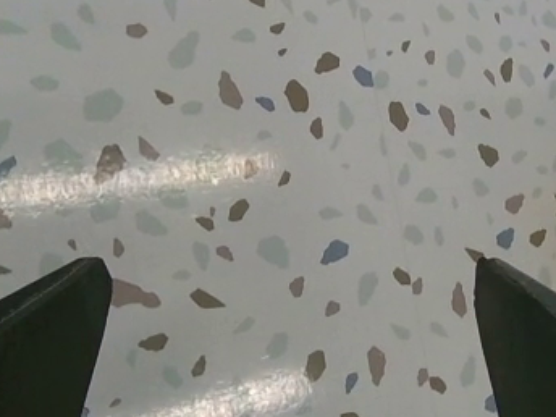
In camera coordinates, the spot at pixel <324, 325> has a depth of 13 inches.
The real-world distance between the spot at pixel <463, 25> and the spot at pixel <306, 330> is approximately 9 inches.
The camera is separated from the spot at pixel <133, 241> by 12 inches.
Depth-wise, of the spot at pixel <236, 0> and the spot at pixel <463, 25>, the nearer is the spot at pixel <236, 0>.
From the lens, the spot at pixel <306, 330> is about 13 inches away.
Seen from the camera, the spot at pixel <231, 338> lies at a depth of 12 inches.
